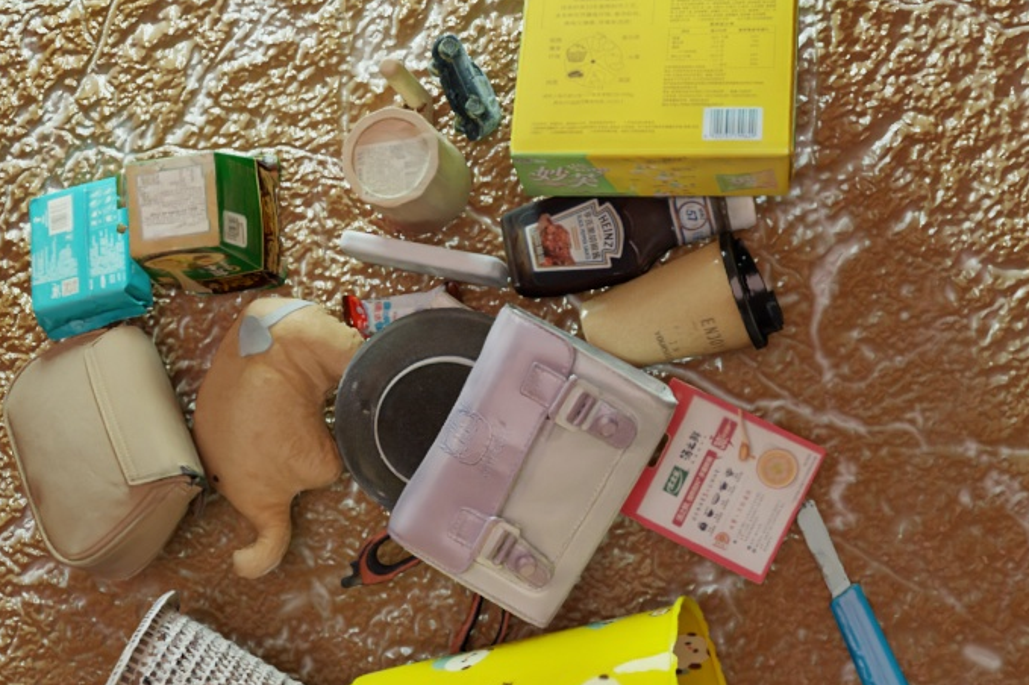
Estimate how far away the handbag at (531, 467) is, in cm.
102.4
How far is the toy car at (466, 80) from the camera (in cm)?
113.6
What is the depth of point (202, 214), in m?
1.093
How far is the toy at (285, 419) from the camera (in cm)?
113.0
